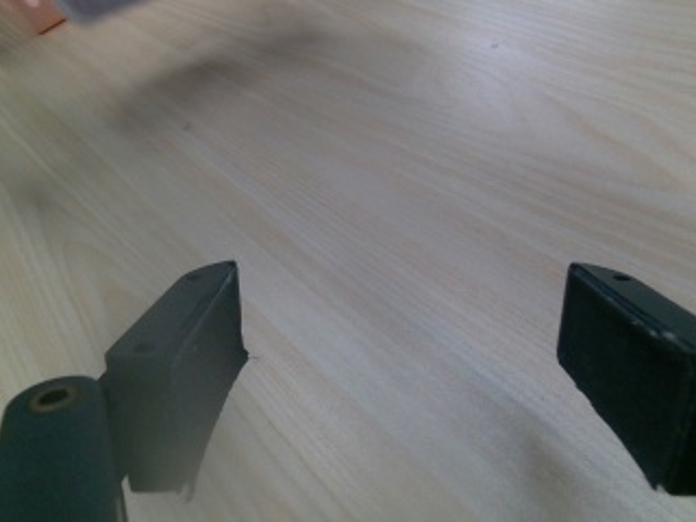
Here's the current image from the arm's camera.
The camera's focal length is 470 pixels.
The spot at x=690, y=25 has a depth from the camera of 0.209 m.
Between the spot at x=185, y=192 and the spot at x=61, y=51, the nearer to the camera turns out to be the spot at x=185, y=192.
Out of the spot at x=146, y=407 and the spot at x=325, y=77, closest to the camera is the spot at x=146, y=407.
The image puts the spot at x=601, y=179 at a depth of 0.174 m.
